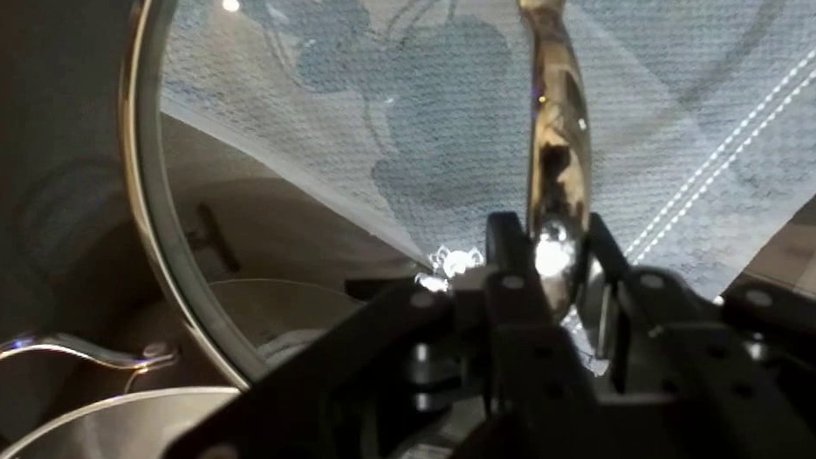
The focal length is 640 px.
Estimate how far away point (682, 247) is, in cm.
37.3
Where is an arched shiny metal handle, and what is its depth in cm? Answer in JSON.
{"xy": [559, 163], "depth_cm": 15.4}
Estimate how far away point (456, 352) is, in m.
0.120
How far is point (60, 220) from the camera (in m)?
0.344
